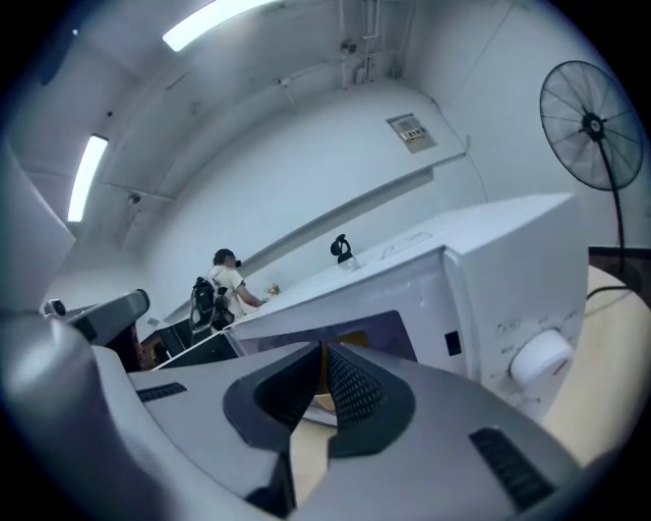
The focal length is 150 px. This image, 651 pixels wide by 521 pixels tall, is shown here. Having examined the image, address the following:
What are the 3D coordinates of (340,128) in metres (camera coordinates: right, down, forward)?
(0.171, -1.617, 1.516)

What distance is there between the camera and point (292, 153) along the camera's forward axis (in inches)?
62.46

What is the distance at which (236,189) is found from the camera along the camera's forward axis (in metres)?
1.68

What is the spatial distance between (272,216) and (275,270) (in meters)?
0.65

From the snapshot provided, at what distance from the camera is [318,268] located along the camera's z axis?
70.78 inches

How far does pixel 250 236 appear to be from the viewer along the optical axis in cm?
170.8

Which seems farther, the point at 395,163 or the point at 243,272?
the point at 243,272

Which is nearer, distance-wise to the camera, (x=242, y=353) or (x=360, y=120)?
(x=242, y=353)

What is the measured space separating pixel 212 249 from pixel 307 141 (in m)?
1.84

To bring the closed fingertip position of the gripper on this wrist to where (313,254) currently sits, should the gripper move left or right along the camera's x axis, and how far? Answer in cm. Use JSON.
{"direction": "left", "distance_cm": 13.8}

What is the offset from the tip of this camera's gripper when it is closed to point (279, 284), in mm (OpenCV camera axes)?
(-578, 228, 1748)

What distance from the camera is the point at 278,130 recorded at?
1575mm

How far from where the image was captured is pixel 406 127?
4.732 ft

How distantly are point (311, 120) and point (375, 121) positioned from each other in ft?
2.64

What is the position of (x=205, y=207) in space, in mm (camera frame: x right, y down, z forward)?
(-1661, -758, 1738)

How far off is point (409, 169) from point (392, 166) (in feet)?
0.70

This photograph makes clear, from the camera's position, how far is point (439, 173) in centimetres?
150.9

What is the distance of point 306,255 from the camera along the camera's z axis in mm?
1796

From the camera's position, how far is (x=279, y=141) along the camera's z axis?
158.6 centimetres

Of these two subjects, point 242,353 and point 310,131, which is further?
point 310,131

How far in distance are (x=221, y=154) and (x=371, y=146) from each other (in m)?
2.04

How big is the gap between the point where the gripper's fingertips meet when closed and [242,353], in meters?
0.26

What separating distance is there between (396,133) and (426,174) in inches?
24.88

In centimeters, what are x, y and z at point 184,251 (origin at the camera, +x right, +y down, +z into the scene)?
(-213.7, -15.1, 183.1)

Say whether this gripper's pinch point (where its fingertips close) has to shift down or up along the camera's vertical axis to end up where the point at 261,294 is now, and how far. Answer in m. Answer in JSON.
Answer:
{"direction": "down", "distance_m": 0.374}
